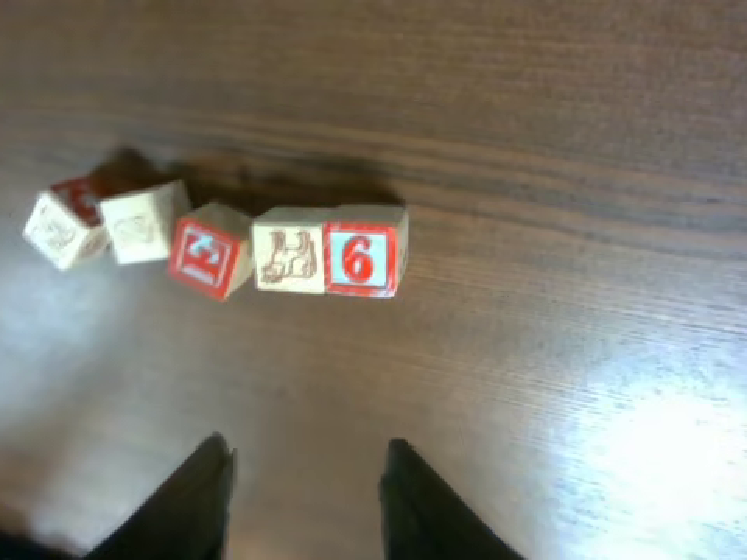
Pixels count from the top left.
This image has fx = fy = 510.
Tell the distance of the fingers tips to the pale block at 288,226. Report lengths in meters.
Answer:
0.12 m
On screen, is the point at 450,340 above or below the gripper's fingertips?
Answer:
above
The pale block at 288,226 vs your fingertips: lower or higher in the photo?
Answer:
higher
